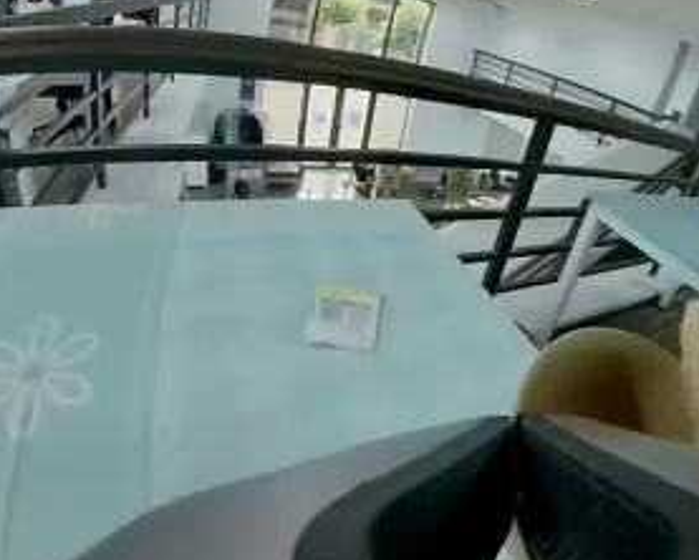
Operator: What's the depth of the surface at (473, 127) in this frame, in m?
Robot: Approximately 6.577 meters.
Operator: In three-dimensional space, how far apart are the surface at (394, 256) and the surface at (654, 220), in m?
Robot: Approximately 0.978 meters.
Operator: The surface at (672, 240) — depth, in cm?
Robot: Approximately 85.2 centimeters.
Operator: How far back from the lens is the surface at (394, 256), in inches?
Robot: Approximately 24.6 inches.
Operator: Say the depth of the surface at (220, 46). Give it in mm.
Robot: Approximately 678 millimeters.
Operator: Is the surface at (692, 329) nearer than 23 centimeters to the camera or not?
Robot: Yep.
